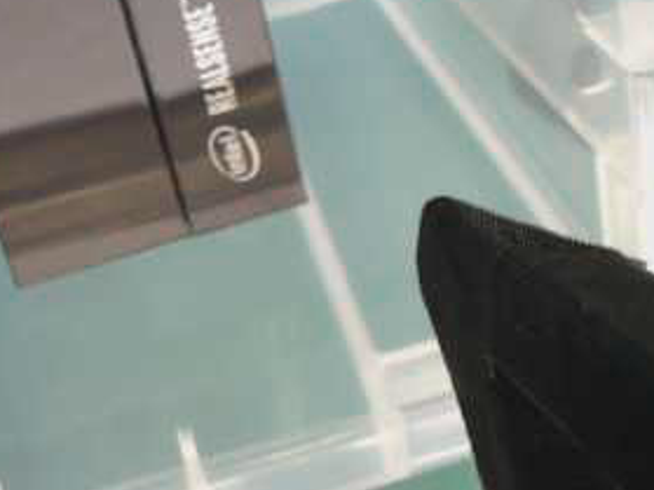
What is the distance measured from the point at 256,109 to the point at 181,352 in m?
0.042

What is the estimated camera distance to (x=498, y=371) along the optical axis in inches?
5.66

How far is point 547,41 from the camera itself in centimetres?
23.8

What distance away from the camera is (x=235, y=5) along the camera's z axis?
0.760ft

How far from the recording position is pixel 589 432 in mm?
119

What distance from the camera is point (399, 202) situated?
0.875 ft

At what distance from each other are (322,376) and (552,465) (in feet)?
0.327

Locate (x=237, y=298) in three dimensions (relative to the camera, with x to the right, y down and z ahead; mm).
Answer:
(-15, 9, 253)

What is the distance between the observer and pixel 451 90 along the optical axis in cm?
28.2

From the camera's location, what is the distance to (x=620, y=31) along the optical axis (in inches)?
8.30

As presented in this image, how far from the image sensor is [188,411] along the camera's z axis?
235 millimetres

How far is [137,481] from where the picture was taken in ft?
0.741

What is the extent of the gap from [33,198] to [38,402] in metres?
0.033

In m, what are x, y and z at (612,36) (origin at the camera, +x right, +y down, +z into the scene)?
(0.040, -0.029, 0.213)

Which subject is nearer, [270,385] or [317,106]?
[270,385]

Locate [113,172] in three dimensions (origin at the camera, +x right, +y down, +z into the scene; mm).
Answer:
(-35, -12, 242)

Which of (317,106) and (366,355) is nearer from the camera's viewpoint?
(366,355)

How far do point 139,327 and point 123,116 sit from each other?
3.7 cm

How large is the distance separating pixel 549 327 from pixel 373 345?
115 millimetres
